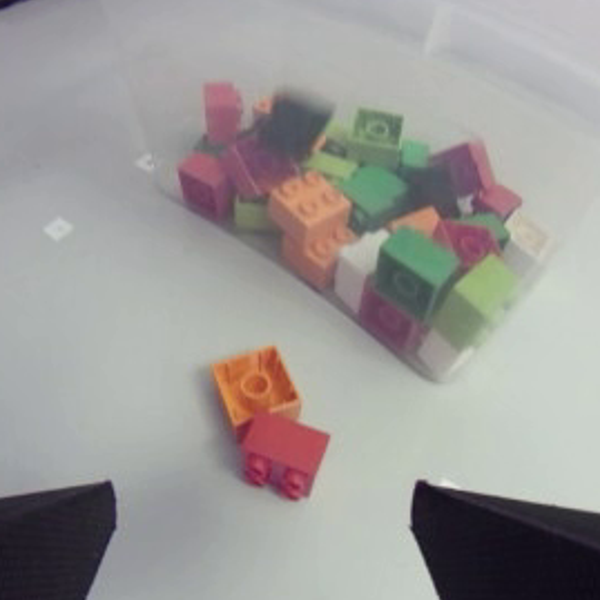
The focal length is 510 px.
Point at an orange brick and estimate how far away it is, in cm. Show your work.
Position in the image: (306, 201)
Endpoints: (283, 183), (331, 230)
Span in pixels = √((331 - 283)² + (230 - 183)²) = 67 px
Physical span ≈ 2.9 cm
Distance from the camera = focal length × physical span / span in pixels = 510 × 2.9 / 67 = 22.1 cm
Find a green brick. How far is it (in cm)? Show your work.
Position in the image: (415, 268)
Endpoints: (380, 252), (443, 291)
Span in pixels = √((443 - 380)² + (291 - 252)²) = 74 px
Physical span ≈ 3.0 cm
Distance from the camera = focal length × physical span / span in pixels = 510 × 3.0 / 74 = 20.7 cm
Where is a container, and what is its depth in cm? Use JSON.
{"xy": [505, 92], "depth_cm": 10.5}
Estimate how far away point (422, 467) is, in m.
0.23
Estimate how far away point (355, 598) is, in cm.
19.6
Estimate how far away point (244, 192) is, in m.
0.24
